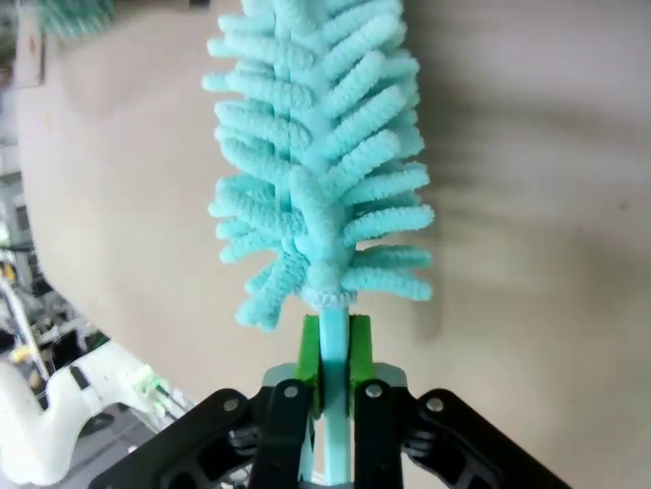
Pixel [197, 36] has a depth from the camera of 22.9 cm.
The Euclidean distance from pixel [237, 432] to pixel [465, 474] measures 6.2 cm.
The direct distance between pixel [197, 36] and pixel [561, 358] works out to 32.1 cm.
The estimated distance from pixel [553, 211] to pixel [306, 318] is 12.7 cm.
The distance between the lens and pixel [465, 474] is 7.8 cm.
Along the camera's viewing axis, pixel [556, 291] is 16.3 cm out.
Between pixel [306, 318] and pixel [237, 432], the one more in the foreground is pixel [237, 432].
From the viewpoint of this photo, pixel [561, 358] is 17.0 cm away.
